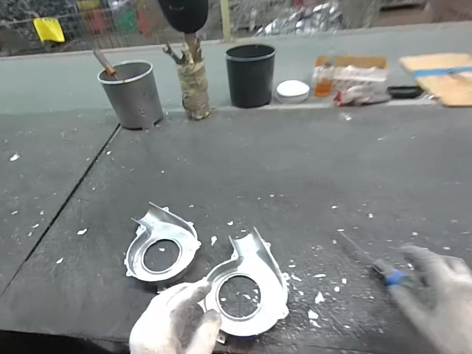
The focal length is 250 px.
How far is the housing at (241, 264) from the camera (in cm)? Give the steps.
Opposite edges: (253, 228), (252, 336)
Physical size: about 20.4 cm
Size in the image = sqrt((253 - 252)^2 + (336 - 228)^2) = 108 px
Distance = focal length * physical size / size in the image = 250 * 20.4 / 108 = 47.2 cm
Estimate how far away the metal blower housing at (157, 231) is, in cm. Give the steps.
Opposite edges: (150, 202), (150, 282)
Physical size: about 17.6 cm
Size in the image = 282 - 202 = 80 px
Distance = focal length * physical size / size in the image = 250 * 17.6 / 80 = 55.0 cm
